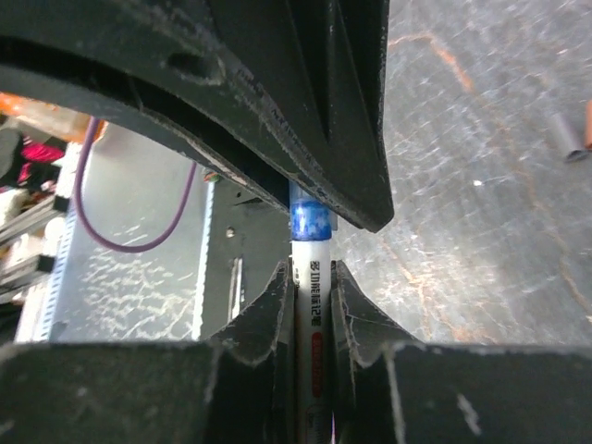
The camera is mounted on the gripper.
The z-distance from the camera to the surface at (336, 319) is 8.9 cm.
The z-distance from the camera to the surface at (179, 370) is 3.3 cm.
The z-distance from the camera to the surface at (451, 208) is 28.0 cm.
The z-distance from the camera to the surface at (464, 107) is 29.8 cm.
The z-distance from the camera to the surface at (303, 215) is 11.1 cm.
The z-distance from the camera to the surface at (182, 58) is 6.4 cm.
